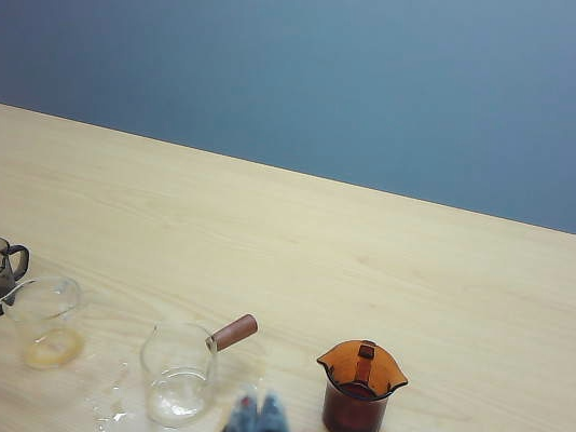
the spot at pixel [312, 129] camera depth: 0.770 m
the spot at pixel [501, 252] observed depth: 0.647 m
front-most of the spot at pixel [166, 150], the spot at pixel [289, 310]: the spot at pixel [289, 310]
the spot at pixel [58, 216] to the spot at pixel [499, 134] straight line: 0.606 m
measured depth of the spot at pixel [385, 415]: 0.424 m
